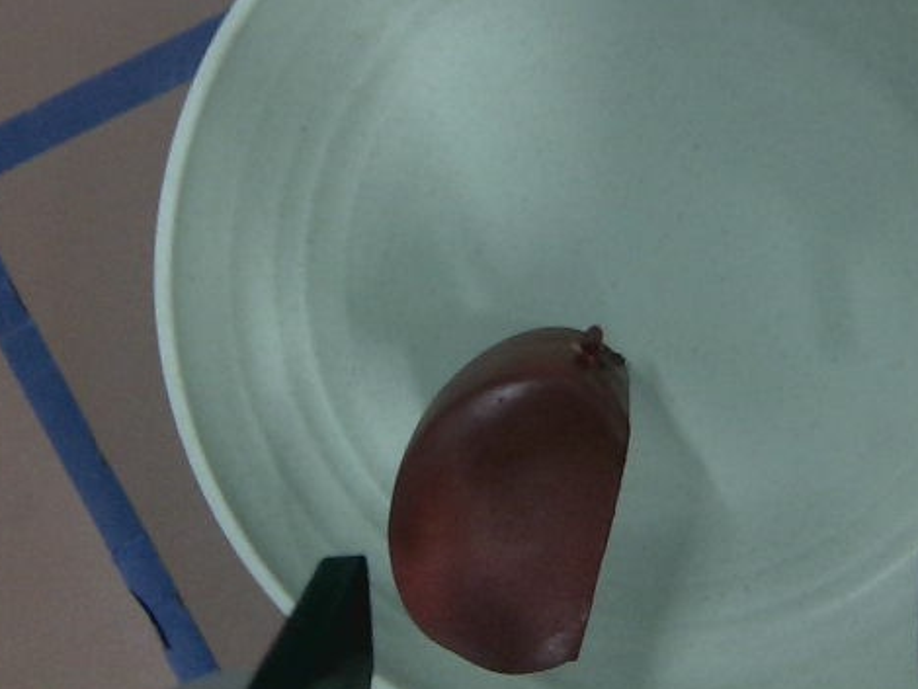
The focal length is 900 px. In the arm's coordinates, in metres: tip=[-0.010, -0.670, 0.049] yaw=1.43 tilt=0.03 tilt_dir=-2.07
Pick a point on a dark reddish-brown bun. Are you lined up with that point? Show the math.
Dark reddish-brown bun: at (512, 502)
Where the gripper would land: (631, 491)
Gap right in the image ≈ -0.023 m
Gap up in the image ≈ 0.013 m
Image right, in the arm's axes = (cos(yaw), sin(yaw)) = (cos(1.43), sin(1.43)) = (0.140, 0.990)
Image up, in the arm's axes = (-sin(yaw), cos(yaw)) = (-0.990, 0.140)
Move = gap right × image right + gap up × image up = -0.023 × (0.140, 0.990) + 0.013 × (-0.990, 0.140) = (-0.016, -0.021) m
Target = tip + move = (-0.010, -0.670) + (-0.016, -0.021) = (-0.026, -0.691) m
Length of the move = √((-0.016)² + (-0.021)²) = 0.026 m
Lined up (within 0.02 m)? 0.026 ≥ 0.02, so no
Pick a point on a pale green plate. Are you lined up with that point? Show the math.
Pale green plate: at (723, 129)
Where the gripper would land: (631, 491)
Gap right in the image ≈ 0.020 m
Gap up in the image ≈ 0.080 m
Image right, in the arm's axes = (cos(yaw), sin(yaw)) = (cos(1.43), sin(1.43)) = (0.140, 0.990)
Image up, in the arm's axes = (-sin(yaw), cos(yaw)) = (-0.990, 0.140)
Move = gap right × image right + gap up × image up = 0.020 × (0.140, 0.990) + 0.080 × (-0.990, 0.140) = (-0.076, 0.031) m
Target = tip + move = (-0.010, -0.670) + (-0.076, 0.031) = (-0.086, -0.639) m
Length of the move = √((-0.076)² + 0.031²) = 0.082 m
Lined up (within 0.02 m)? 0.082 ≥ 0.02, so no
